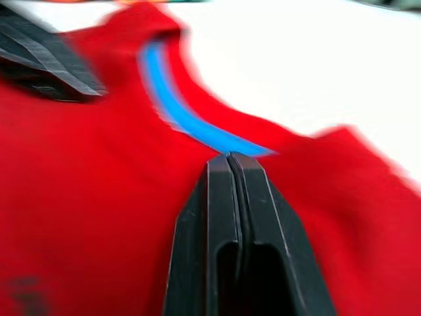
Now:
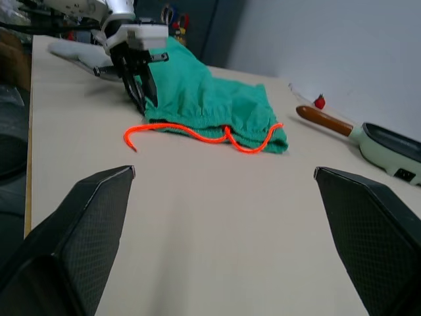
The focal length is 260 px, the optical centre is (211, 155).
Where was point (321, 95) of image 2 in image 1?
out of view
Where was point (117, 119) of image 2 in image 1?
out of view
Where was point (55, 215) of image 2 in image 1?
on the gripper
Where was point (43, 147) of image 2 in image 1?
out of view
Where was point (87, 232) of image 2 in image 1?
on the gripper
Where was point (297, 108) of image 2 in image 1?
out of view
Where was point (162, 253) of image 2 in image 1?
out of view
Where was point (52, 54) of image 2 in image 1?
out of view
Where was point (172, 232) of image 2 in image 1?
out of view
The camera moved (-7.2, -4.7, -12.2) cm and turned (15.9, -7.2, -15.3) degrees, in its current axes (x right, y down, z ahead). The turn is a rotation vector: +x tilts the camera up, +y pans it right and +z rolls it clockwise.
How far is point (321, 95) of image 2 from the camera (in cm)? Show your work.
In image 1: out of view, so can't triangulate
Depth ≈ 77.5 cm
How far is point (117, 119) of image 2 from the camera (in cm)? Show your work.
In image 1: out of view, so can't triangulate
Depth ≈ 37.4 cm
